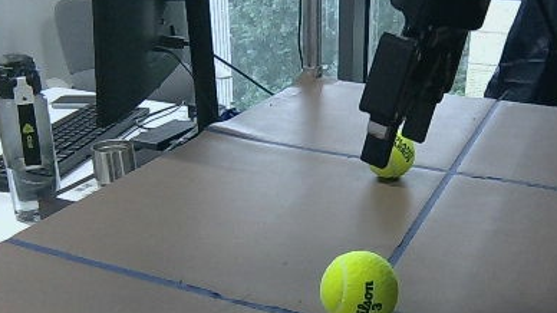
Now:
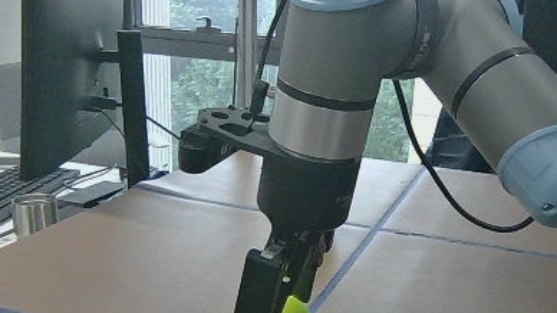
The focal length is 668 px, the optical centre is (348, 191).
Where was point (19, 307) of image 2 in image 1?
[109, 260]
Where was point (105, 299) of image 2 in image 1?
[189, 250]
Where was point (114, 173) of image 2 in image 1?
[182, 110]
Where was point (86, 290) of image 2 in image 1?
[171, 241]
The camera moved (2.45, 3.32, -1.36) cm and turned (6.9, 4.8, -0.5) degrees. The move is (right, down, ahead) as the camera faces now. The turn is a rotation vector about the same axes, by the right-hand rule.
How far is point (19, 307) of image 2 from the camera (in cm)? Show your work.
Match in image 1: (109, 260)
Lens distortion: small
Without the rotation = (109, 260) rotated by (-6.9, -4.8, 0.5) degrees = (37, 344)
Parallax in y = 344 - 307 = 37 px
Pixels from centre = 344 - 191 = 153 px
Depth = (focal length × move down - pixels from centre × move ahead) / parallax = (668 × 3.32 - 153 × (-1.36)) / 37 = (2217.76 - (-208.08)) / 37 = 2425.84 / 37 = 65.6 cm
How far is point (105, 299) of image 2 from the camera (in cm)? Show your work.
Match in image 1: (189, 250)
Lens distortion: small
Without the rotation = (189, 250) rotated by (-6.9, -4.8, 0.5) degrees = (124, 333)
Parallax in y = 333 - 299 = 34 px
Pixels from centre = 333 - 191 = 142 px
Depth = (focal length × move down - pixels from centre × move ahead) / parallax = (668 × 3.32 - 142 × (-1.36)) / 34 = (2217.76 - (-193.12)) / 34 = 2410.88 / 34 = 70.9 cm
